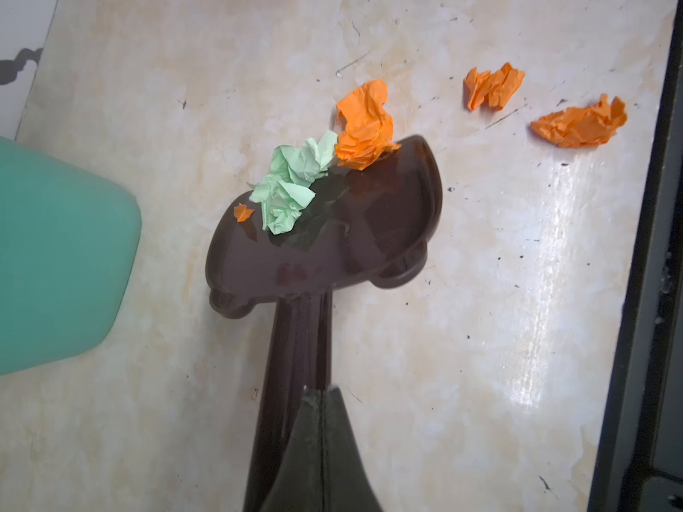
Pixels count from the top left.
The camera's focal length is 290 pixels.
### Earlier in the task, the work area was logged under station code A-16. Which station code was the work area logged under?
The work area was logged under station code A-16.

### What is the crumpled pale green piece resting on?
The dark brown scoop

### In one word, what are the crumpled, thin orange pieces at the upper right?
Paper

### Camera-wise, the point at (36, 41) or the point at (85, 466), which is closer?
the point at (85, 466)

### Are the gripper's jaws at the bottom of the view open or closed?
The gripper's jaws are closed.

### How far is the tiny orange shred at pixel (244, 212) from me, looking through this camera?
257 mm

